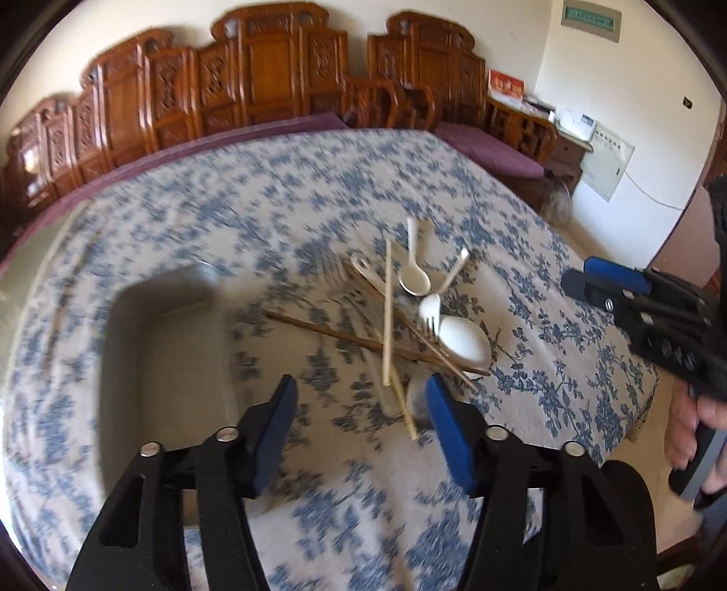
(1) Compared with the spot at pixel (x=273, y=157), is the spot at pixel (x=514, y=135) farther from the camera?
(1) No (2) Yes
Solution: (2)
(2) Compared with the spot at pixel (x=566, y=279), is the spot at pixel (x=559, y=200) farther from the camera?
(1) Yes (2) No
Solution: (1)
(3) Compared with the spot at pixel (x=530, y=284), is the spot at pixel (x=211, y=306) farther from the camera?
(1) No (2) Yes
Solution: (1)
